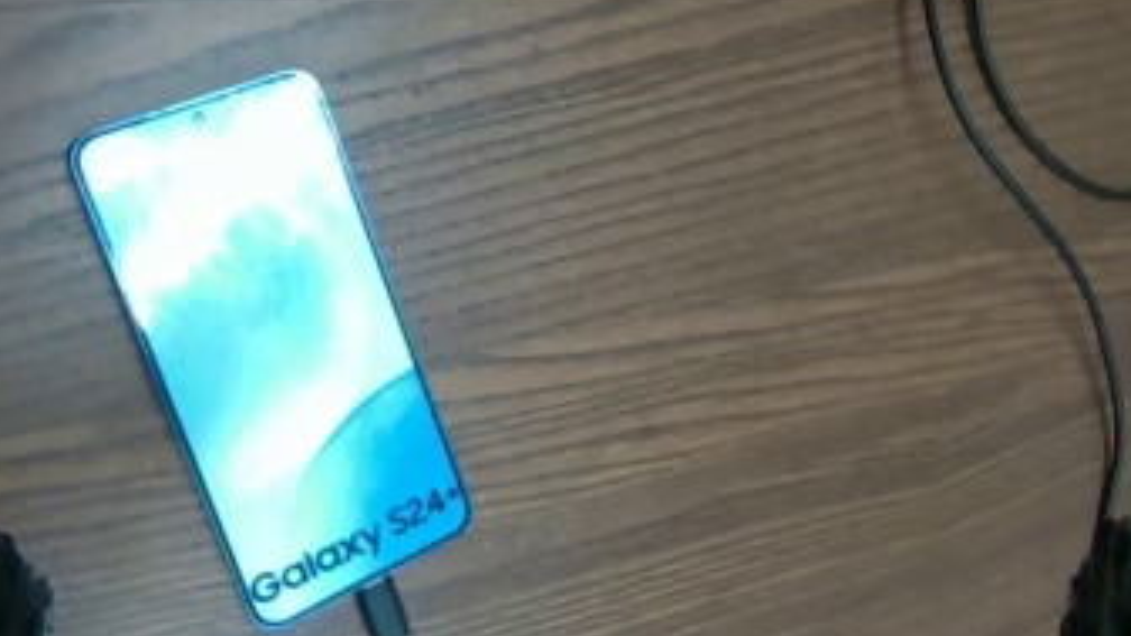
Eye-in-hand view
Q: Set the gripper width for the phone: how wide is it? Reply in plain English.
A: My estimate is 7.3 cm.
